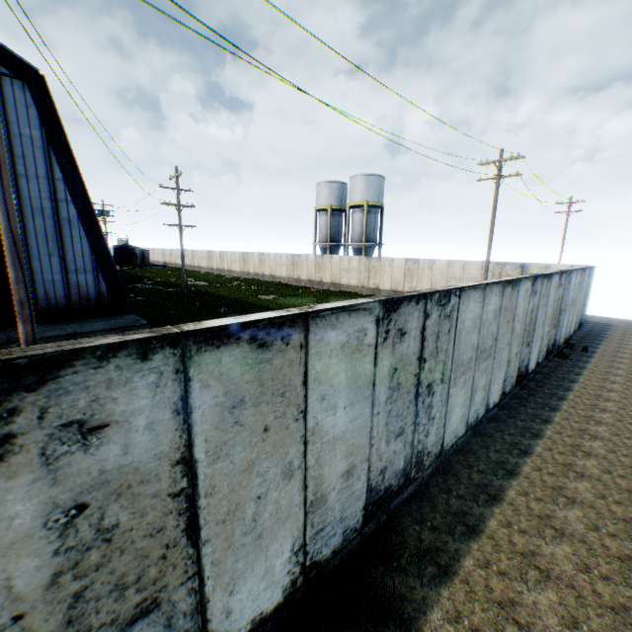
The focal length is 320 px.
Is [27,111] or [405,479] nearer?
[405,479]

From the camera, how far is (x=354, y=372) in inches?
152

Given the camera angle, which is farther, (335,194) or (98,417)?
(335,194)

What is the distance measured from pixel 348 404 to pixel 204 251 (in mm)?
54542

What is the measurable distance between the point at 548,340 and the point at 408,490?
10.0m

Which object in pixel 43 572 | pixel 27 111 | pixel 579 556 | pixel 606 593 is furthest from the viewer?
pixel 27 111

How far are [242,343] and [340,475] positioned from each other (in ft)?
7.95

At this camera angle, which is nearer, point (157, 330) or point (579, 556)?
point (157, 330)

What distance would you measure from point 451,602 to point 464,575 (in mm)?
484

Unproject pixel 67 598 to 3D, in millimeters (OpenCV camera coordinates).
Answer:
(-1646, 1875, 2094)

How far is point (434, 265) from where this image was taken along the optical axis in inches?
973

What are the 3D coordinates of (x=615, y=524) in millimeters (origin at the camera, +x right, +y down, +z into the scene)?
(5016, 3496, 5289)

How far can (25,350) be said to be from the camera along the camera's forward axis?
6.05ft

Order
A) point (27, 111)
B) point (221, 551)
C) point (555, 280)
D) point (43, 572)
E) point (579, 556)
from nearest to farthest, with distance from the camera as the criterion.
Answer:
point (43, 572) < point (221, 551) < point (579, 556) < point (555, 280) < point (27, 111)

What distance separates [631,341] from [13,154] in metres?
31.0

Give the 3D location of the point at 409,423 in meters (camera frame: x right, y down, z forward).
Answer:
(1.51, 1.74, 5.12)

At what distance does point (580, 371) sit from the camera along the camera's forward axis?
12.1m

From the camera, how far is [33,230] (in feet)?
47.9

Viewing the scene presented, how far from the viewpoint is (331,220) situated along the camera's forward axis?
40.8 metres

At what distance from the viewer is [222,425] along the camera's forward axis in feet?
8.86

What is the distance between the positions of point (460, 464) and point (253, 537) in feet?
17.1

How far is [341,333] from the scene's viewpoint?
358 centimetres

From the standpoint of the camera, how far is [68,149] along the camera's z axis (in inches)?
584
